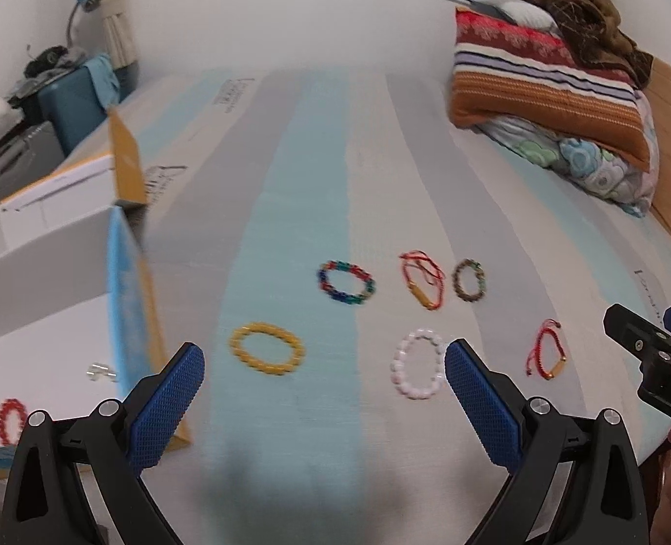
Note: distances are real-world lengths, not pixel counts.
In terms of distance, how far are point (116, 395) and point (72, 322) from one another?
13.6 centimetres

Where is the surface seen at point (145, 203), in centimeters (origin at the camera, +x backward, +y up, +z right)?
(-42.6, 11.6, -32.2)

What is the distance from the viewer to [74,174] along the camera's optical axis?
36.3cm

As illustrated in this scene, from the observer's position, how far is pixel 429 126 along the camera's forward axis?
0.74 metres

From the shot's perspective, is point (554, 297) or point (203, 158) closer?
point (554, 297)

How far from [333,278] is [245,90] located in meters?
0.81

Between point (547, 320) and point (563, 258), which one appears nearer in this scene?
point (547, 320)

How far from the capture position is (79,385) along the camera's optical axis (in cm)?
22.6

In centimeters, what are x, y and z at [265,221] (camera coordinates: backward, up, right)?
(-42.6, 7.4, -10.3)

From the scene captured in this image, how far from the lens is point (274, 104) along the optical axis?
0.77m

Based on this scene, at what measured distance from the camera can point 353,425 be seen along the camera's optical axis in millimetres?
252

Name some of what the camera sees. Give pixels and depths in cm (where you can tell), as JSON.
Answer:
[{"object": "striped bed", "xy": [316, 149], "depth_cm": 59.4}, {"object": "floral quilt", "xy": [589, 163]}]

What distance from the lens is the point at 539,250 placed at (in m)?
0.43

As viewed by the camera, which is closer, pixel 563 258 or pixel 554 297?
pixel 554 297

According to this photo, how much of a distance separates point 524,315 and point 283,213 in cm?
37.6

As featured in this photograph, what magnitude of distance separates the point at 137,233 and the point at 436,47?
47.55 inches

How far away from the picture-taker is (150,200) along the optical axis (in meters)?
0.45

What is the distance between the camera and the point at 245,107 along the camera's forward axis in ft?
2.47
